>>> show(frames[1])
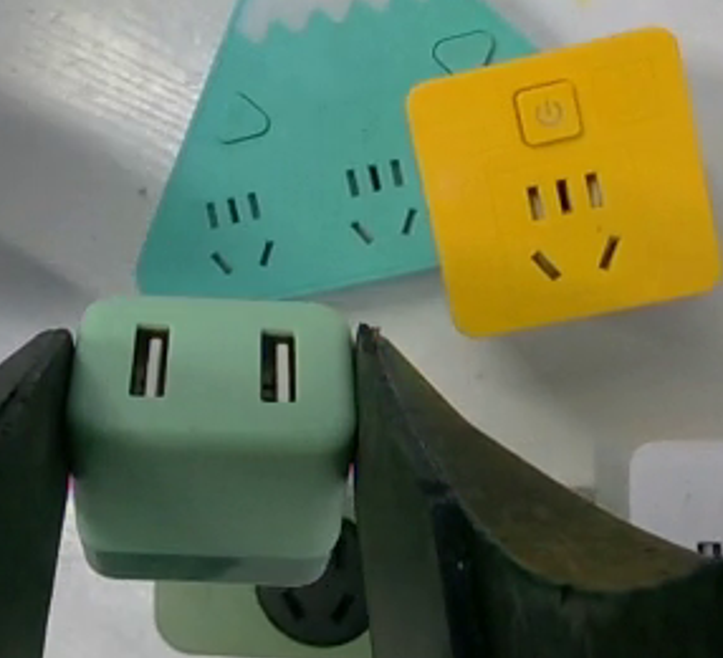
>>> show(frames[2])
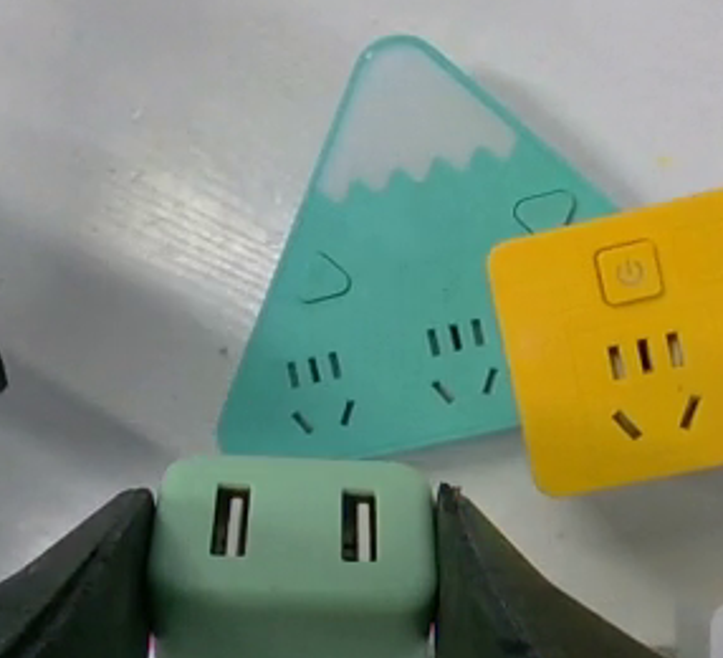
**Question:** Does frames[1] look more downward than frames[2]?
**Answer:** yes

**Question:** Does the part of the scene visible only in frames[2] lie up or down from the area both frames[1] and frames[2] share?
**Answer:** up

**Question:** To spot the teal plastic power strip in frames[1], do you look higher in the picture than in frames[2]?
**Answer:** yes

